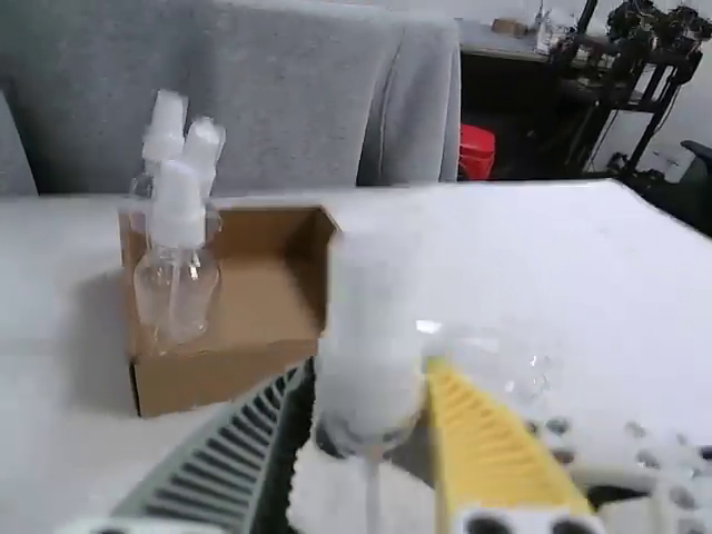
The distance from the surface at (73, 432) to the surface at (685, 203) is 2.225 m.
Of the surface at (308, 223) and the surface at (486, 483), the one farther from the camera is the surface at (308, 223).
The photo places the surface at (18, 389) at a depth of 0.284 m.
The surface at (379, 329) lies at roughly 0.107 m from the camera.
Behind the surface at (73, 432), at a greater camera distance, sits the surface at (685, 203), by 1.678 m.
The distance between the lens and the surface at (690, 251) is 0.537 m.
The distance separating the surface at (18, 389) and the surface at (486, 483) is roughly 0.294 m.
